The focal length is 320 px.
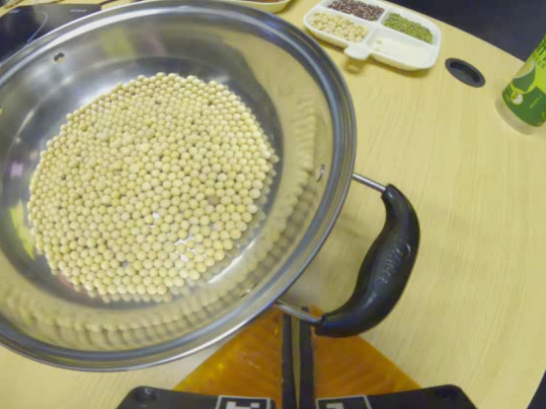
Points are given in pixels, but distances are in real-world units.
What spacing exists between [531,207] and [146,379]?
33.7 centimetres

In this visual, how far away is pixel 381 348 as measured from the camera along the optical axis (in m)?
0.17

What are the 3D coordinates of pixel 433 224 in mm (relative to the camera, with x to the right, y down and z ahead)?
(117, 18, 210)

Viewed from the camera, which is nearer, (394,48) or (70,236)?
(70,236)

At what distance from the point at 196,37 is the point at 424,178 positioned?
0.723 ft

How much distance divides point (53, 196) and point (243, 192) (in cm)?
14.4

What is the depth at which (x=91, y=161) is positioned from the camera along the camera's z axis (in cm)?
20.9

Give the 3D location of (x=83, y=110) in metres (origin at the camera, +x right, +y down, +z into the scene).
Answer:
(-0.159, -0.085, 0.219)

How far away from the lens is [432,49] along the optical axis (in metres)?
0.30

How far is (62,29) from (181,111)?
140mm

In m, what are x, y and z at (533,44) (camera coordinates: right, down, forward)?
(0.514, -0.354, 0.386)

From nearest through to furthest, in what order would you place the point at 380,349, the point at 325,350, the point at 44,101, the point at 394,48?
the point at 325,350, the point at 380,349, the point at 44,101, the point at 394,48

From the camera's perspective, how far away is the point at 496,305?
0.18m

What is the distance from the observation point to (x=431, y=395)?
6.5cm

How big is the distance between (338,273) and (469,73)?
12.85 inches

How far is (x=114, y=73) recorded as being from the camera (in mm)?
223

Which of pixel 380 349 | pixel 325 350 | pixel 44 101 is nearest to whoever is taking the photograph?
pixel 325 350

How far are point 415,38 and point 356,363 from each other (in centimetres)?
37.8

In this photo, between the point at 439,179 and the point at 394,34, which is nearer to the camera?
the point at 439,179

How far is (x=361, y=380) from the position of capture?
0.282 feet

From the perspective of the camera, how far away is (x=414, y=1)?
0.44 meters

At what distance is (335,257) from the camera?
7.76 inches

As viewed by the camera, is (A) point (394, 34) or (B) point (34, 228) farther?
(A) point (394, 34)
